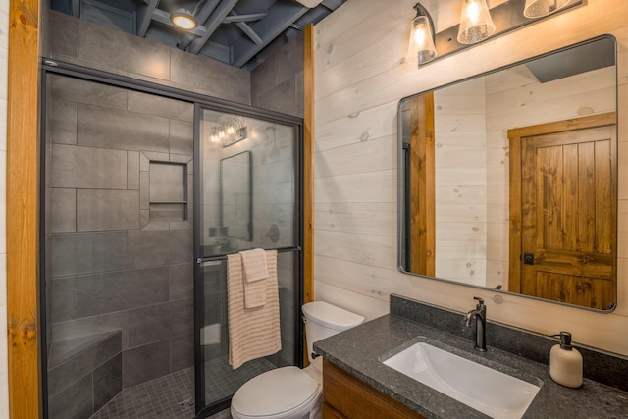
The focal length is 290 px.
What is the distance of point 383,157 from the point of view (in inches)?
61.8

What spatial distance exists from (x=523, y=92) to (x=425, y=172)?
47 cm

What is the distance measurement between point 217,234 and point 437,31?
1.51 meters

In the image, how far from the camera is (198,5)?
76.3 inches

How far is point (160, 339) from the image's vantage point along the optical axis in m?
2.28

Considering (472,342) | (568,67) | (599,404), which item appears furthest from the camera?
(472,342)

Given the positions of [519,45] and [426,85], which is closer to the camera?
[519,45]

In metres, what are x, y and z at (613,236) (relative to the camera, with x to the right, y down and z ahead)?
(0.93, 0.09, 0.91)

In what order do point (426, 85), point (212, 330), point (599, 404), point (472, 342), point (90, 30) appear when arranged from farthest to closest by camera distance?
point (90, 30)
point (212, 330)
point (426, 85)
point (472, 342)
point (599, 404)

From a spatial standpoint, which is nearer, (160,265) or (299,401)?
(299,401)

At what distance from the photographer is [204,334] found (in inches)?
65.9

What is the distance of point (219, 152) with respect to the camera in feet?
5.48

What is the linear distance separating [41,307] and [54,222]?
0.95m

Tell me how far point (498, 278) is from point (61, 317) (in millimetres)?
2557

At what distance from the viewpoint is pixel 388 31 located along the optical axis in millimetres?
1531

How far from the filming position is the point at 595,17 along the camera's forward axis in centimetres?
94

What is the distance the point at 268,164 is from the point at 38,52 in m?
1.12

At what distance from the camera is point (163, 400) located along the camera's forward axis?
202cm

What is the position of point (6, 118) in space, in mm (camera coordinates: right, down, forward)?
(-1002, -297, 949)

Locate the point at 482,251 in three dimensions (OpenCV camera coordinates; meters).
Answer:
(0.69, 0.17, 1.19)

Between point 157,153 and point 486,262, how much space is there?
2.29m

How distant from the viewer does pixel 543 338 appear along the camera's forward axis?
101 centimetres

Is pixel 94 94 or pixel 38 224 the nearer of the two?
pixel 38 224
